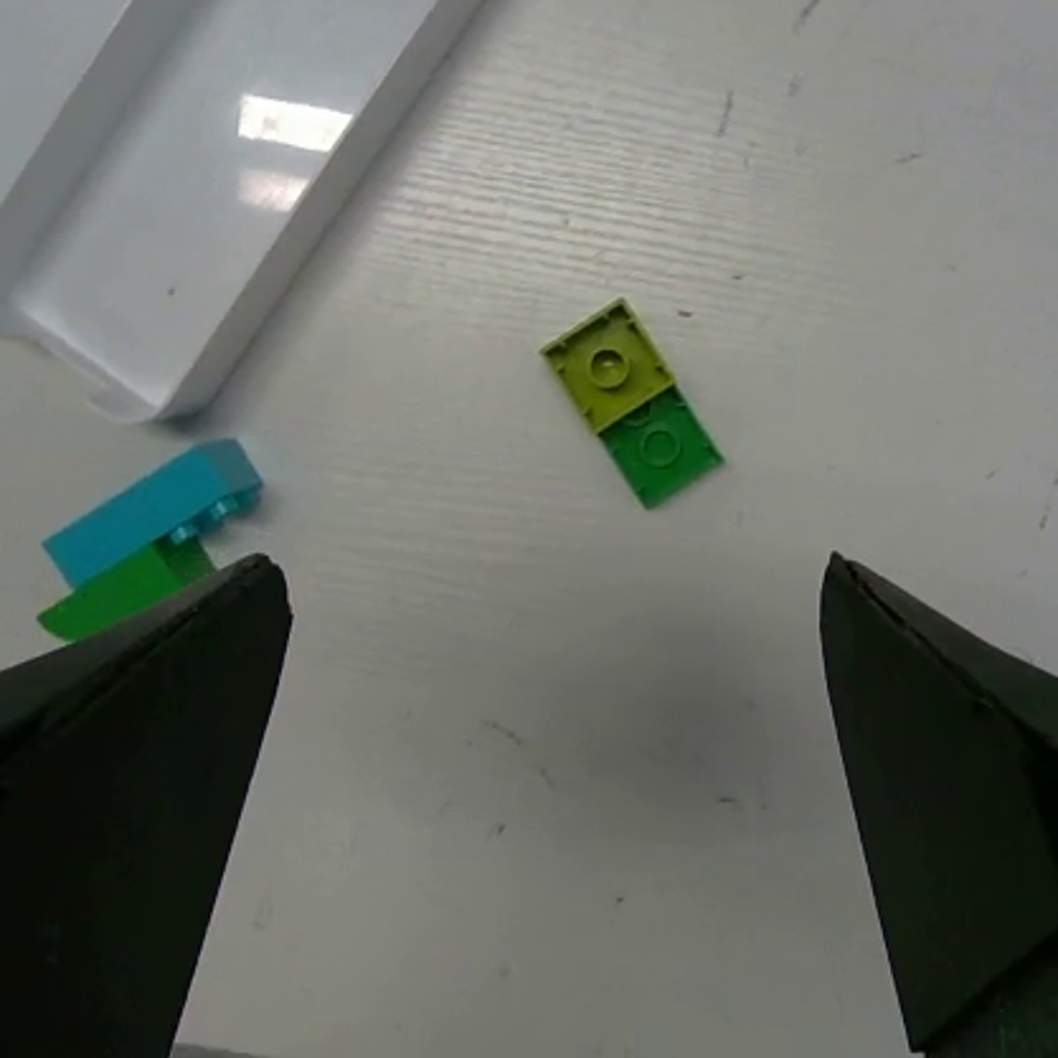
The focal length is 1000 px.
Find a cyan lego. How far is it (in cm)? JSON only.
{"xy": [206, 485], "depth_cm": 32.4}
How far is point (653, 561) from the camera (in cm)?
35.1
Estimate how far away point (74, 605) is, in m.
0.328
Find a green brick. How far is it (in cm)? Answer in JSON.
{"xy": [658, 442], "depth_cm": 34.4}
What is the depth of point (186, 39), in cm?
33.5
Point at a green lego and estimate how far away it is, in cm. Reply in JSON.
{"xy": [607, 364], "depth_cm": 33.8}
